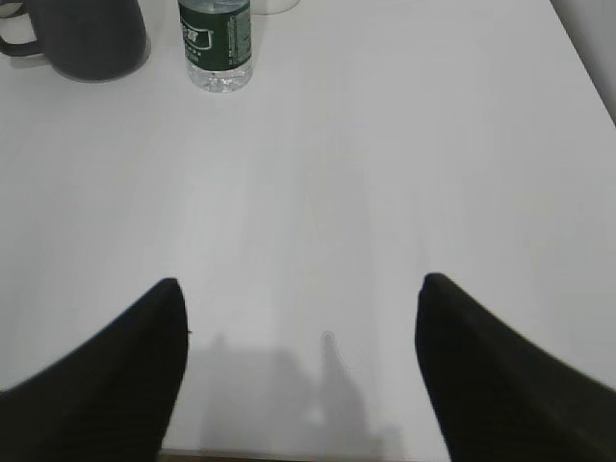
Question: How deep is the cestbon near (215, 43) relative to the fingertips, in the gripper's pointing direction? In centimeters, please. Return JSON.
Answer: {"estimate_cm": 29.3}

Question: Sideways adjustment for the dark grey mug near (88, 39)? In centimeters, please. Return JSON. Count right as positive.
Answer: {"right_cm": -16.5}

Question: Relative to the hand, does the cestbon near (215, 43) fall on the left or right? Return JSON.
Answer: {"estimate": "left"}

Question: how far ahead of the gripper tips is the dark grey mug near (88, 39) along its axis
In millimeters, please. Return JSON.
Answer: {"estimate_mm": 301}

